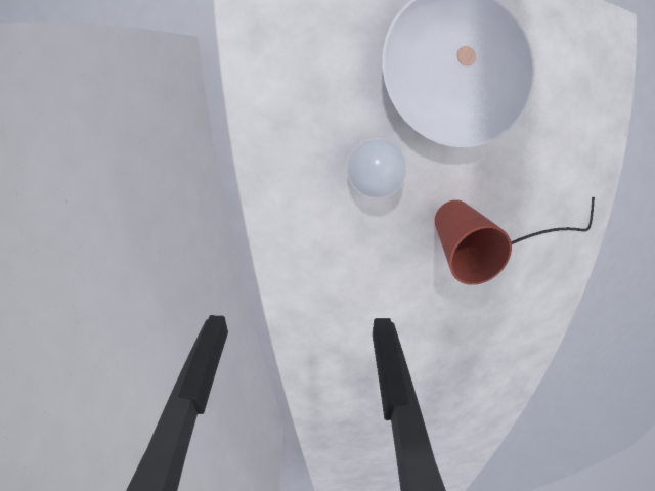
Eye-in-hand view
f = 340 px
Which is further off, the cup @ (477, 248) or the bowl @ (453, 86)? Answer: I think the cup.
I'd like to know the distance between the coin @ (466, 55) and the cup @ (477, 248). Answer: Best guess: 23.6 cm.
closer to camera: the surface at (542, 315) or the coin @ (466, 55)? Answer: Going with the coin @ (466, 55).
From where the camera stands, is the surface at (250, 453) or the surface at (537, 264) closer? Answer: The surface at (537, 264) is nearer the lens.
